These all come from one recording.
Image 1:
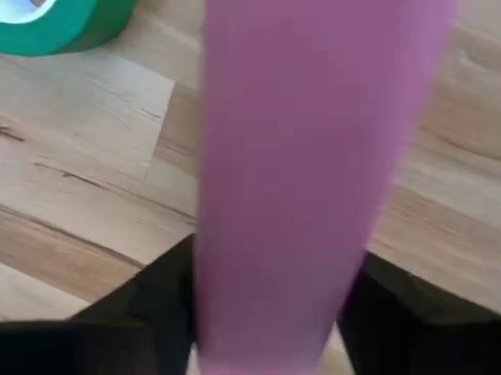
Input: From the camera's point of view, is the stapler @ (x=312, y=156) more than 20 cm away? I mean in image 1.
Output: no
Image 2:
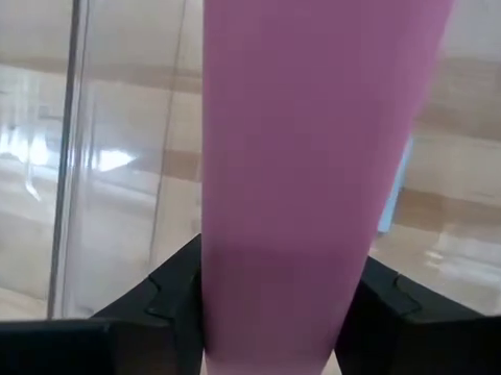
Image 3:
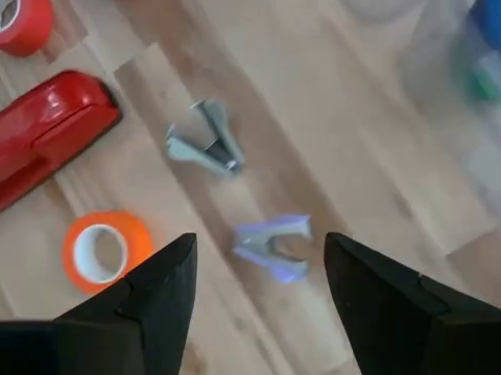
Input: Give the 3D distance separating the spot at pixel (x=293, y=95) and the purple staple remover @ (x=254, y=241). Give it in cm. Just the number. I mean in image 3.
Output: 11.0
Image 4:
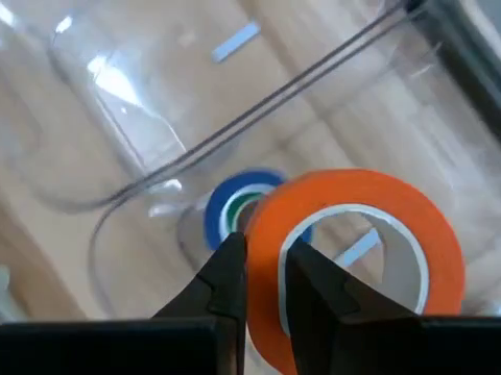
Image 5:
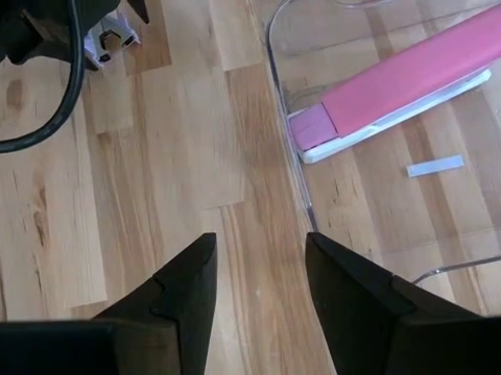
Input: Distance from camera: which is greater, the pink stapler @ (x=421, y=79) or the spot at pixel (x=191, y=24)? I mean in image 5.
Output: spot at pixel (x=191, y=24)
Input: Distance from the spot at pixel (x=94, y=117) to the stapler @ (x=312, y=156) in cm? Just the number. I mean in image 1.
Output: 10.2
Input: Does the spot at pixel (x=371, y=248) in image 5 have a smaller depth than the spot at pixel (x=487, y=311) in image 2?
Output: no
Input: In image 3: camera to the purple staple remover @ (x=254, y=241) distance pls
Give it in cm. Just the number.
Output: 24.2
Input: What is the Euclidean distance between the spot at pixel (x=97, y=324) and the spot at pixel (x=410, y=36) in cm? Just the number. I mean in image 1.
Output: 6.2
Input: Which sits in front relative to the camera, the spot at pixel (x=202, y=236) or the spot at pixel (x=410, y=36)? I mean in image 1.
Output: spot at pixel (x=410, y=36)
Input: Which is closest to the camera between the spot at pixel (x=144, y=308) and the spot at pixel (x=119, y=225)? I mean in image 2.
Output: spot at pixel (x=144, y=308)
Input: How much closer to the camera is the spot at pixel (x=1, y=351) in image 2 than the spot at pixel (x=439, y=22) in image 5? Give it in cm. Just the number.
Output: 26.7
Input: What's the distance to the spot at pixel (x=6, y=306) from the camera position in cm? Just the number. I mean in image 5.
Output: 27.4
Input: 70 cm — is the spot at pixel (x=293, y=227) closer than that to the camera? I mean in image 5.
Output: yes
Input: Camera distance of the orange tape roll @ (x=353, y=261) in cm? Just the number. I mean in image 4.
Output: 24.5
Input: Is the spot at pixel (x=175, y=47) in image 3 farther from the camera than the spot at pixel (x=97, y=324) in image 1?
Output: yes
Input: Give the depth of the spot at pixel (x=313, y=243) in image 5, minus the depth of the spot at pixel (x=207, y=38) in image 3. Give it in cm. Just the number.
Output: -16.0
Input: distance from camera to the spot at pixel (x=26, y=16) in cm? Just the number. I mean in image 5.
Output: 21.9
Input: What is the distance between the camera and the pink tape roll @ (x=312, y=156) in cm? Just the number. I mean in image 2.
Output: 5.3
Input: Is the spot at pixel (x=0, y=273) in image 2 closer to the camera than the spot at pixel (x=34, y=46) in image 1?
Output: no
